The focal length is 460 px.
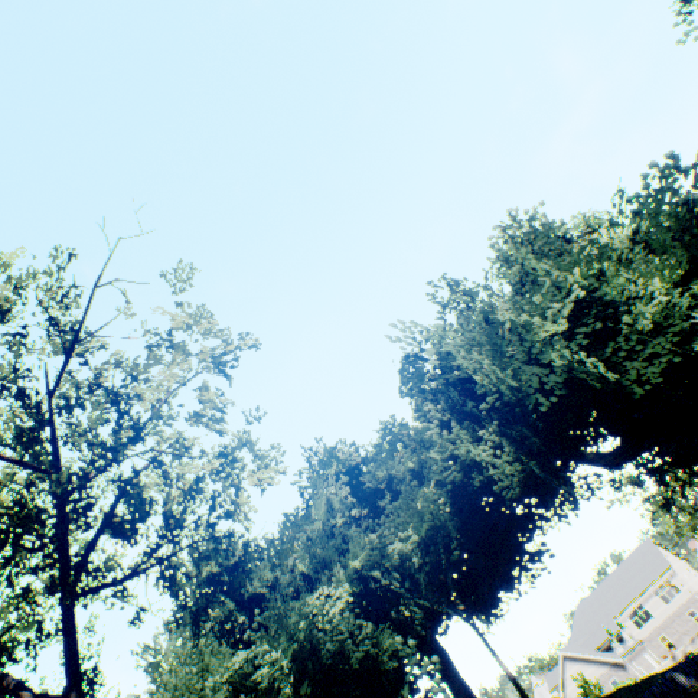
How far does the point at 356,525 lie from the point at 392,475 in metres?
5.92

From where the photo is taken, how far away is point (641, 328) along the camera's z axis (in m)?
21.3

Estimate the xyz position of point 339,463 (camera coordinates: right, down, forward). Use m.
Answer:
(-1.06, 11.57, 45.80)

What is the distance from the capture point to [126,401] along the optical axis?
15.3 meters

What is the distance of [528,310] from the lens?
2350cm

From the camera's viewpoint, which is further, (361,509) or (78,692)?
(361,509)

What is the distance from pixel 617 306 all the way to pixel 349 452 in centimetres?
2818

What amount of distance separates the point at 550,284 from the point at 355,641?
24332 mm

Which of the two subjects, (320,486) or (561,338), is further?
(320,486)

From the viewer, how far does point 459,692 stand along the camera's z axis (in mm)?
39007

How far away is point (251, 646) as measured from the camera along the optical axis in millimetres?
31967

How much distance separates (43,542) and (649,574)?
76.0 meters

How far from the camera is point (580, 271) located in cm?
2134

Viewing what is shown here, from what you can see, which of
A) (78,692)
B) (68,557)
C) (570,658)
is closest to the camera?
(78,692)

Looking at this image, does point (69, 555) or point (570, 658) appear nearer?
point (69, 555)

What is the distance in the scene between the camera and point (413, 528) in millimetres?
38399

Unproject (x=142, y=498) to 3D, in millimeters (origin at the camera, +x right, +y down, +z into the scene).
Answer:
(-6196, 4485, 13162)

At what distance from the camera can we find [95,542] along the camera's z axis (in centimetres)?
1429

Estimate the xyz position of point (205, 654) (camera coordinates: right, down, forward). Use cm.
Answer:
(-956, 2031, 2927)

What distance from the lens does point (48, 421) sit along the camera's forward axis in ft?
45.5

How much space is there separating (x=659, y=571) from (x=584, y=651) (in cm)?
1511

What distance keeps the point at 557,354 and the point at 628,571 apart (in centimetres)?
6562

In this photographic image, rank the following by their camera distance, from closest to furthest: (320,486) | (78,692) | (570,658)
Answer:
1. (78,692)
2. (320,486)
3. (570,658)
